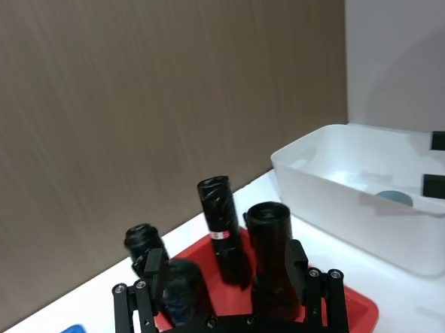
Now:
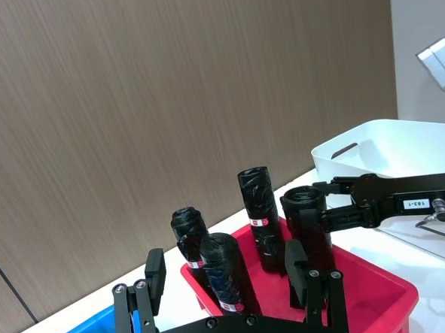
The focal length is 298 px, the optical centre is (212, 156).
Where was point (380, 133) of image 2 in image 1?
[335, 139]
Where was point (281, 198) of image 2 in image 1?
[244, 214]
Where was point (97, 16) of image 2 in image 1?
out of view
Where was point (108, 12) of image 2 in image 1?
out of view
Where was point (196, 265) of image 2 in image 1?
hidden
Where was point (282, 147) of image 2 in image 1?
[240, 149]
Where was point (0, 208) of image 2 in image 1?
out of view
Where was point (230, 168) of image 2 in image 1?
[187, 172]
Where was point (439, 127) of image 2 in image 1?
[389, 136]
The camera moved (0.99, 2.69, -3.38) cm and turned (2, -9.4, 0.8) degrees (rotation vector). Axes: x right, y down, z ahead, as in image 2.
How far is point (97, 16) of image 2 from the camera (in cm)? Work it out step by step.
Same point in image 1: out of view, so can't triangulate
Estimated depth ≈ 47.1 cm
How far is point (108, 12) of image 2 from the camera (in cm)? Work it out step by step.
Same point in image 1: out of view, so can't triangulate
Estimated depth ≈ 47.6 cm
